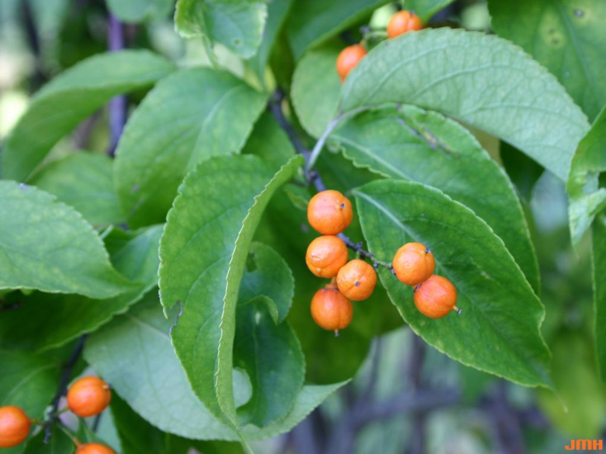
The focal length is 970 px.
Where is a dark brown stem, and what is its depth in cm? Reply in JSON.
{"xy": [62, 386], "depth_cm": 19.5}
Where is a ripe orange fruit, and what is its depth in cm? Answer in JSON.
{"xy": [436, 297], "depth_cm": 16.0}
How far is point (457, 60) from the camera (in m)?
0.176
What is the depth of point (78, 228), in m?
0.179
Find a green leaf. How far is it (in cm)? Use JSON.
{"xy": [214, 263], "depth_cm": 16.7}
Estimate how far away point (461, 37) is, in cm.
17.6
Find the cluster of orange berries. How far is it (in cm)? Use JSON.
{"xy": [363, 273], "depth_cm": 16.2}
